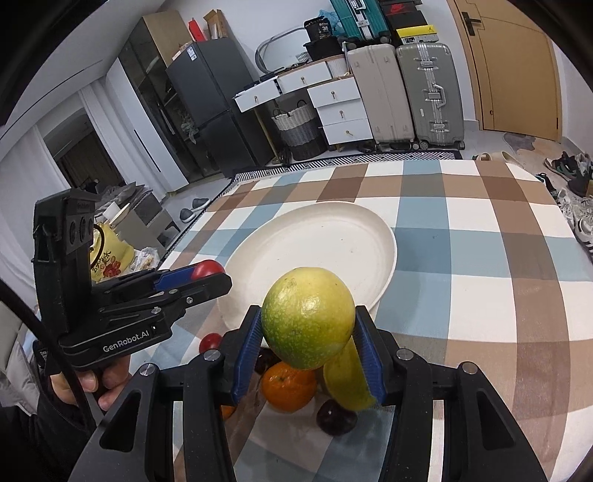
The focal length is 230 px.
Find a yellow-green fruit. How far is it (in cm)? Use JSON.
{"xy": [344, 379], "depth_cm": 13.4}
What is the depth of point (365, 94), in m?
1.289
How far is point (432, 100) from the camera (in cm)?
109.8
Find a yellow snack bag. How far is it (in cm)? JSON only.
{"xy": [116, 255], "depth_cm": 80.8}
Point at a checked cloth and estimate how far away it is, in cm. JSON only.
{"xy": [491, 285], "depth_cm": 17.6}
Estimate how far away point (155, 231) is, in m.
1.691
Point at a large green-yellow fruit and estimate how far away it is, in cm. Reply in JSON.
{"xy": [307, 310], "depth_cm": 9.9}
